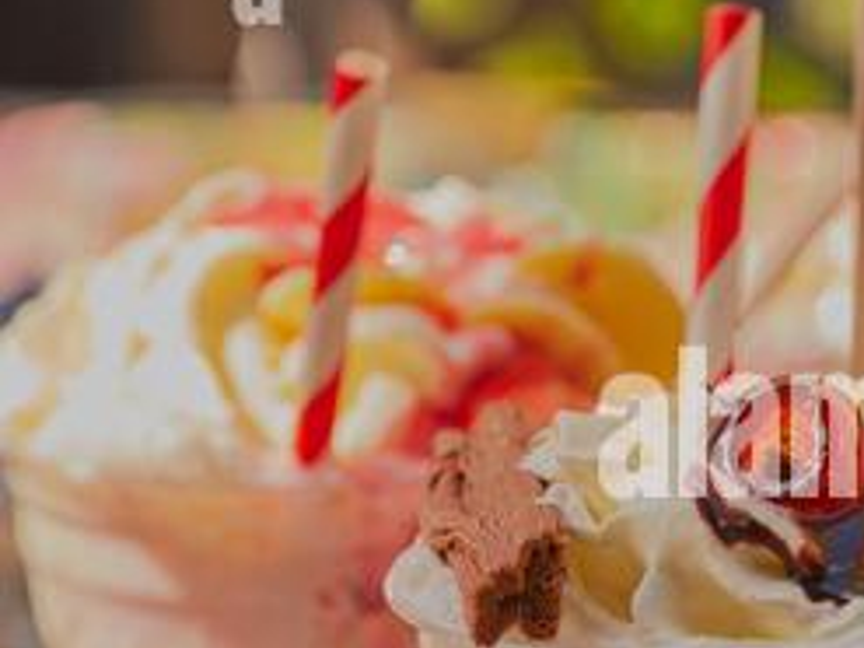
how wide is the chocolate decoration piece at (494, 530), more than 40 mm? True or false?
False
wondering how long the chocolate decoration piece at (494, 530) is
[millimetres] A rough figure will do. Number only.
25
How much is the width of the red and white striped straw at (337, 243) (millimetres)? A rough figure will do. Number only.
5
